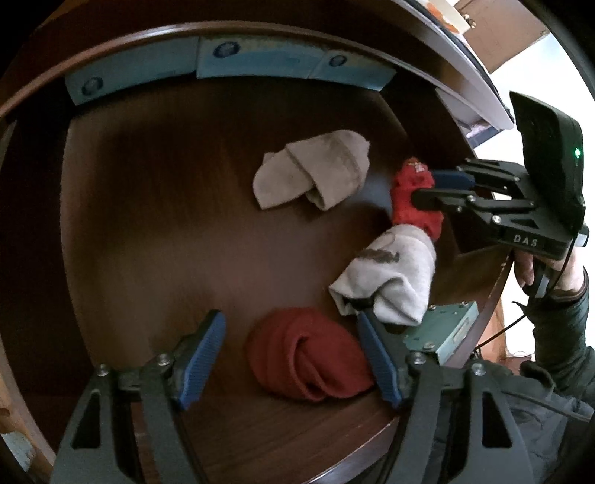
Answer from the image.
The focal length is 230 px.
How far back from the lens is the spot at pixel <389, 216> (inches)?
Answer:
Estimated at 7.6 in.
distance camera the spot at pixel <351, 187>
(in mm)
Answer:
Roughly 153 mm.
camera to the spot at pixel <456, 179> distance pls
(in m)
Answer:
It's 0.143 m away.
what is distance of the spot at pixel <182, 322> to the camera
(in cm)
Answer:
Depth: 12.1 cm.
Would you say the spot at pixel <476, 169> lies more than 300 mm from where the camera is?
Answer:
No
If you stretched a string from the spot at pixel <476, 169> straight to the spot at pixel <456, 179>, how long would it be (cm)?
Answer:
~3.3 cm
